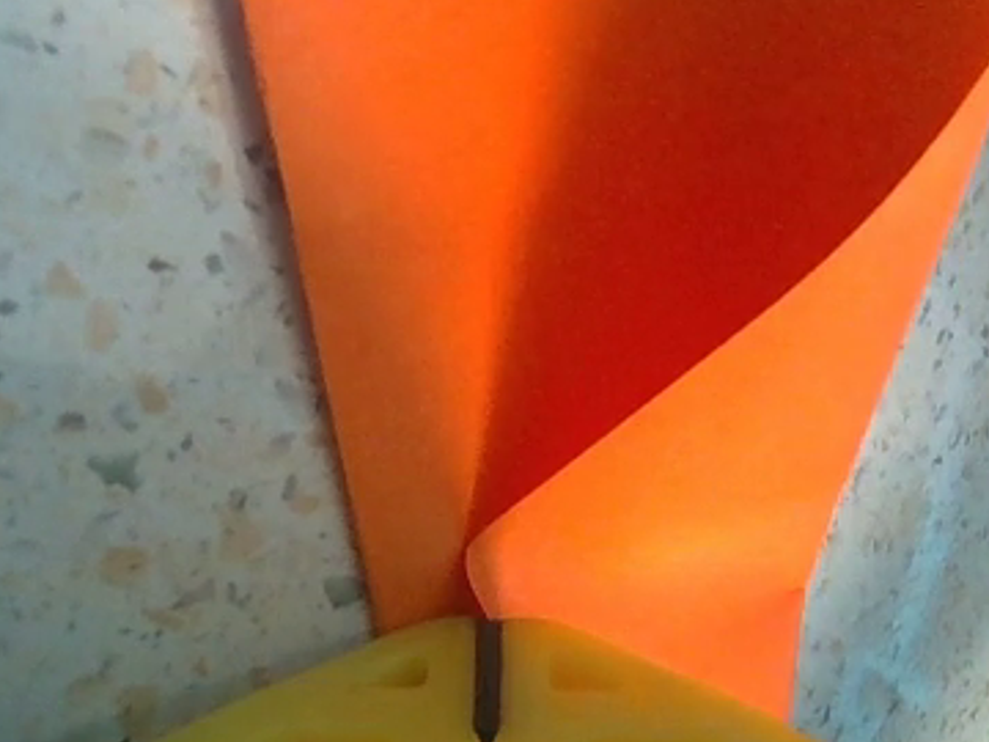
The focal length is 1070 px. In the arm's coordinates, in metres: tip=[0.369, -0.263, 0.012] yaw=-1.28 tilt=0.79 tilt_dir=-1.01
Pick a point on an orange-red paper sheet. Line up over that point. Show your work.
Orange-red paper sheet: pixel (630, 119)
Where the gripper would land: (466, 659)
Gap right in the image ≈ 0.011 m
Gap up in the image ≈ 0.048 m
Image right, in the arm's axes = (cos(yaw), sin(yaw)) = (cos(-1.28), sin(-1.28)) = (0.287, -0.958)
Image up, in the arm's axes = (-sin(yaw), cos(yaw)) = (0.958, 0.287)
Move = gap right · image right + gap up · image up = 0.011 · (0.287, -0.958) + 0.048 · (0.958, 0.287) = (0.049, 0.003) m
New position = tip + move = (0.369, -0.263) + (0.049, 0.003) = (0.418, -0.260) m
Distance to move = √(0.049² + 0.003²) = 0.049 m
Lined up already (within 0.02 m)? 0.049 ≥ 0.02, so no
